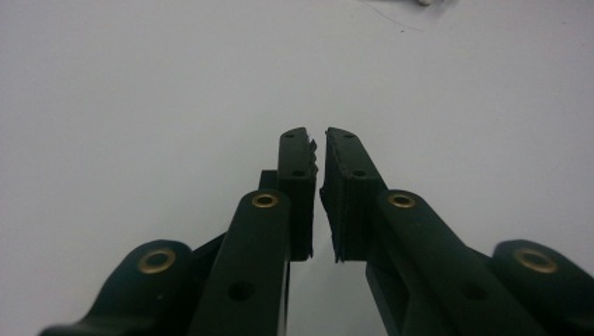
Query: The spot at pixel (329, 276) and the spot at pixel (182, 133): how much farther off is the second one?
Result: about 43 mm
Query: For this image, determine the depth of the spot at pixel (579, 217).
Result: about 133 mm
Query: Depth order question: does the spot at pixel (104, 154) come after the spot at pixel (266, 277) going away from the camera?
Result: yes
